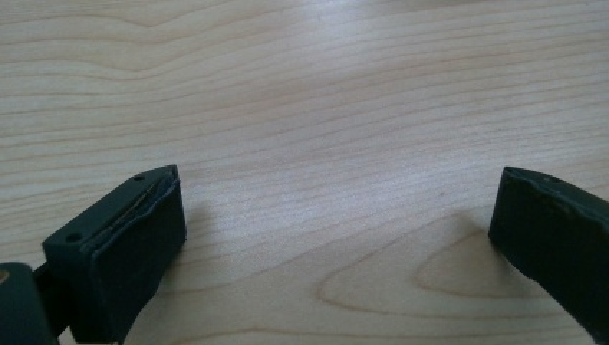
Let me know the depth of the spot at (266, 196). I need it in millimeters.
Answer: Looks like 104 millimeters.
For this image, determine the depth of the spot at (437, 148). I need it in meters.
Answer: It's about 0.110 meters away.
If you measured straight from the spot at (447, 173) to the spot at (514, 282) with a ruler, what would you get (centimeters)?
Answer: ~3.8 centimeters
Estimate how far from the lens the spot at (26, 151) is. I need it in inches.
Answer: The camera is 4.4 inches from the spot at (26, 151).
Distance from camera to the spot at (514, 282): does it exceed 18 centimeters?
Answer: no
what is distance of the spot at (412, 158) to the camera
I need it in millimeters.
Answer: I'd say 109 millimeters.
